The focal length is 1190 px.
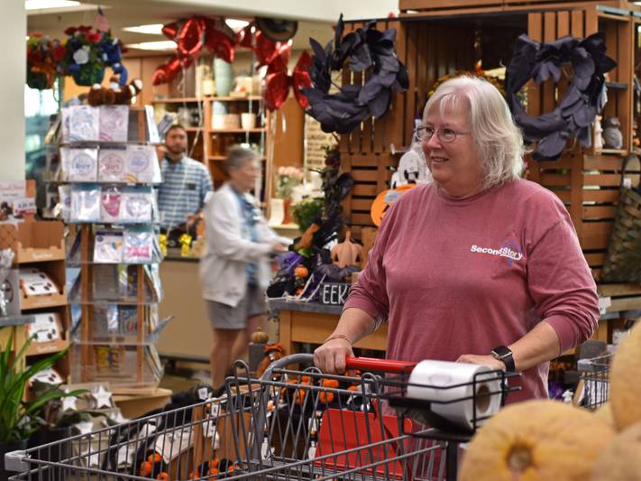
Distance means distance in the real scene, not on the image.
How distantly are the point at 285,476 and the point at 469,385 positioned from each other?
2.15ft

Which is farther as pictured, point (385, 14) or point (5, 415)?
point (385, 14)

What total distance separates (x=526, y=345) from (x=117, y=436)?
2.70 ft

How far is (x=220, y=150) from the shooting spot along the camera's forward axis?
12.5 meters

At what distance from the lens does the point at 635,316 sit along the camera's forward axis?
5129 mm

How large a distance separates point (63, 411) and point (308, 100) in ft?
6.94

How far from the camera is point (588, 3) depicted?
205 inches

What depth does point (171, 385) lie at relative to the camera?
358 inches

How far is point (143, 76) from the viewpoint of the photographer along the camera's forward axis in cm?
1296

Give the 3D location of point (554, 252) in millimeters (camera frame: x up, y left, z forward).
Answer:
(-24, -475, 2422)

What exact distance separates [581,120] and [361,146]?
1.17m

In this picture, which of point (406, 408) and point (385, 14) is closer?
point (406, 408)

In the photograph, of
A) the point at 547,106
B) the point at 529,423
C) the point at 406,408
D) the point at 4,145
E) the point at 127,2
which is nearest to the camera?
the point at 529,423

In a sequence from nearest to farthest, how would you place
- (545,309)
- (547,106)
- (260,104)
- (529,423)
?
(529,423) < (545,309) < (547,106) < (260,104)

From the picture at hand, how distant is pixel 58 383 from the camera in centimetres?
658

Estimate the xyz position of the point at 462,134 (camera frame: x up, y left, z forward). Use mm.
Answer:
(216, -290, 2448)

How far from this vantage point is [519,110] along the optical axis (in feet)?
16.0

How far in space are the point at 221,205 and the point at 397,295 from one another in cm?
460

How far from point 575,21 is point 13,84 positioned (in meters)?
3.50

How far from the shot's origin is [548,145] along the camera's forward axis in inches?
189

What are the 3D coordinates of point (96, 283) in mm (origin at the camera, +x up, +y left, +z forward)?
(-276, 1432, 7601)

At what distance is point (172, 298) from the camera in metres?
9.76

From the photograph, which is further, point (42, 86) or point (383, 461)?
point (42, 86)
